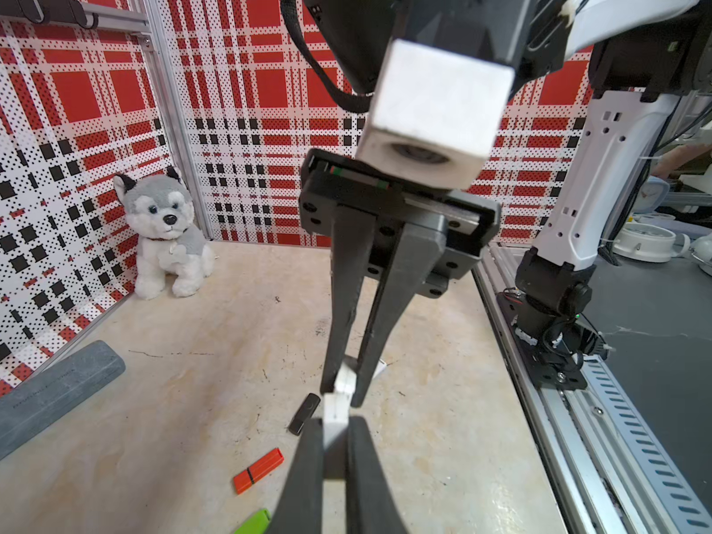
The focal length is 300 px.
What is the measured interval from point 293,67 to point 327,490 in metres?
0.710

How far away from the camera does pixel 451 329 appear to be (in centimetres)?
54.0

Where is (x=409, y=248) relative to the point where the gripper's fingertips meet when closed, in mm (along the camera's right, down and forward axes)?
(31, -58, 44)

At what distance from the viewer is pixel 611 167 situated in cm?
36.6

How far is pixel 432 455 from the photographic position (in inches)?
14.57

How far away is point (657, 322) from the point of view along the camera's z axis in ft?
1.841

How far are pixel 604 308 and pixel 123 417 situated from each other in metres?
0.805

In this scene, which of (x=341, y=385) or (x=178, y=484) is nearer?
(x=341, y=385)

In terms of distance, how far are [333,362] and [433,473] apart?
30.0 cm

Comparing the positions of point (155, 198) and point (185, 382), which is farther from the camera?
point (155, 198)

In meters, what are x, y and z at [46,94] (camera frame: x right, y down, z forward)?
(-0.497, -0.259, 0.439)

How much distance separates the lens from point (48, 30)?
0.432m

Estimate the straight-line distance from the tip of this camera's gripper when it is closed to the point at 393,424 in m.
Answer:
0.339

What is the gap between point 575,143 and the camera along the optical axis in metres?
0.669

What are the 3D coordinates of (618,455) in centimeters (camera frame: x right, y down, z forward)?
(30.5, 20.7, 37.8)

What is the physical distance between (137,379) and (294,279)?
0.320 metres

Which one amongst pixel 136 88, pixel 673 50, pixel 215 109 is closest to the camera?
pixel 673 50

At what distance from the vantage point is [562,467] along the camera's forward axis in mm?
366

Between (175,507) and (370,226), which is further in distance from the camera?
(175,507)

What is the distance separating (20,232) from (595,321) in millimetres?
959

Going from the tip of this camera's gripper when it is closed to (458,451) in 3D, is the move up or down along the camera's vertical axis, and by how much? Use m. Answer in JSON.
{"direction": "down", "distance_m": 0.159}

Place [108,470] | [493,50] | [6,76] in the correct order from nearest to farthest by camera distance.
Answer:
1. [493,50]
2. [108,470]
3. [6,76]

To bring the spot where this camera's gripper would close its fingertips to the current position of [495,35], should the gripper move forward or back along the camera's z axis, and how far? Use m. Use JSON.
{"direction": "back", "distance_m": 0.028}

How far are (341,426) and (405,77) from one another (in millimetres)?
89

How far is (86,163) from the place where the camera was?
0.517 metres

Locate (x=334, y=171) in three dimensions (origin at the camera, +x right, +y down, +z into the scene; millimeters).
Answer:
(-11, -44, 148)

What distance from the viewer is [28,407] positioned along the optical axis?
353 millimetres
